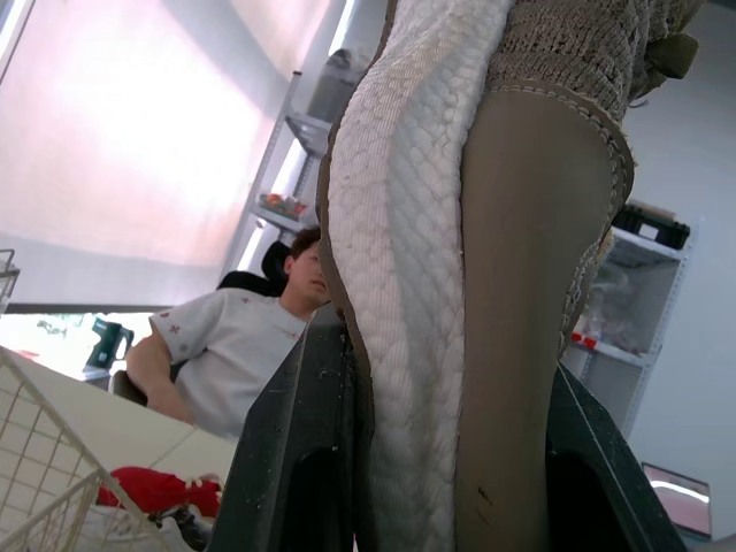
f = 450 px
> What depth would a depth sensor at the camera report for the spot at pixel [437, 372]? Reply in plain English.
I'd estimate 0.064 metres.
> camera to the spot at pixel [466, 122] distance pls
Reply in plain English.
0.080 metres or so.
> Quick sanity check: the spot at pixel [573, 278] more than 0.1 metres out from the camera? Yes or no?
No
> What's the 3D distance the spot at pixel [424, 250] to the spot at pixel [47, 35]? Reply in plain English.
About 1.192 metres apart.
